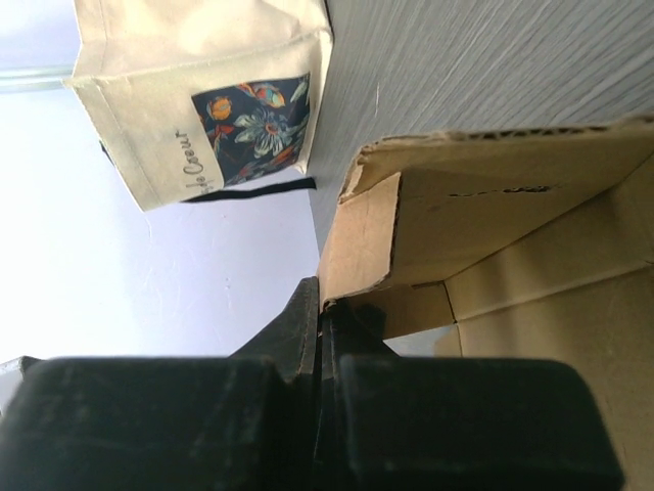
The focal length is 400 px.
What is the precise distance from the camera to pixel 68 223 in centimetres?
70.0

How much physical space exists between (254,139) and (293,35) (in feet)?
0.43

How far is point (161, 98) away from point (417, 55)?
303mm

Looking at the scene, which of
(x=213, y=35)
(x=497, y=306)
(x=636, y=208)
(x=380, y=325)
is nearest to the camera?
(x=636, y=208)

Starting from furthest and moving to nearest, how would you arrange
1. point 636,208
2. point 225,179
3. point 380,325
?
1. point 225,179
2. point 380,325
3. point 636,208

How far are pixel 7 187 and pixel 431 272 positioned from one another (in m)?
0.80

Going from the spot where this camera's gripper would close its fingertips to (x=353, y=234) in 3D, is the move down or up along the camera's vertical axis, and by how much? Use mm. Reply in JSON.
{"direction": "up", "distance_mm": 20}

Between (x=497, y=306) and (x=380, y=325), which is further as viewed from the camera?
(x=380, y=325)

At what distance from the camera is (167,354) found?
695mm

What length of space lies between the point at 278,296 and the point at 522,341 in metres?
0.61

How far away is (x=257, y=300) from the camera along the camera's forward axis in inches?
28.76

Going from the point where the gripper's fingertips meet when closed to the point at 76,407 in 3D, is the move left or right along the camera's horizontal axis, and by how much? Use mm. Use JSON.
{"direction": "left", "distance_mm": 18}

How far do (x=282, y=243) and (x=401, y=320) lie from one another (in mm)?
557

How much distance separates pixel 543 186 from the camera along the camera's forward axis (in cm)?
10.0

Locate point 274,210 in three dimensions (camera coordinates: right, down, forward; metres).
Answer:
(-0.102, -0.066, 0.758)

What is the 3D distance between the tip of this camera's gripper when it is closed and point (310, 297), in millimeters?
22

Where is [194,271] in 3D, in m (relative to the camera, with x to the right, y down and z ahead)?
(-0.242, 0.048, 0.721)

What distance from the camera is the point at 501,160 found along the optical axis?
82 mm

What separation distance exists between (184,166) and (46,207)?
411mm

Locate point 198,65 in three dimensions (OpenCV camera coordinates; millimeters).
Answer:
(-133, -183, 407)

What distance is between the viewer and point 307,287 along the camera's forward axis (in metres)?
0.14

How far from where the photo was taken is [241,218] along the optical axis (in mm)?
747

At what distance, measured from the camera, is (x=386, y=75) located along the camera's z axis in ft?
0.88

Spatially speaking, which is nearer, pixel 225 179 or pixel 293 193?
pixel 225 179

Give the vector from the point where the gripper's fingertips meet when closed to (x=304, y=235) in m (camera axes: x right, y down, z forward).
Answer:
(-0.044, -0.036, 0.609)

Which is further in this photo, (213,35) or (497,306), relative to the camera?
(213,35)

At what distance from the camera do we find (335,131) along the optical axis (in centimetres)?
43.9
